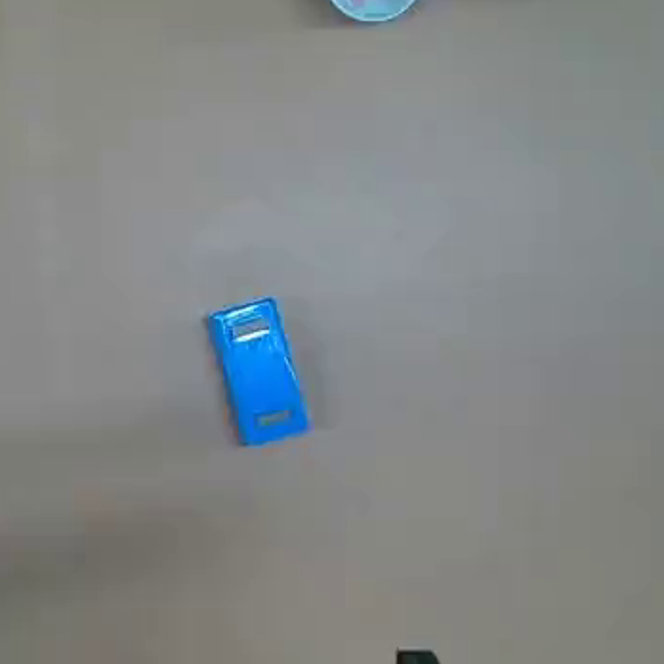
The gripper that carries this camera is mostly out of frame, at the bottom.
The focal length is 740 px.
Ignoring sideways offset, the eraser is ahead of the fingertips along the approach axis by 0.418 metres.
Along its own axes, the gripper should go toward the eraser by 0.031 metres right and 0.027 metres up.
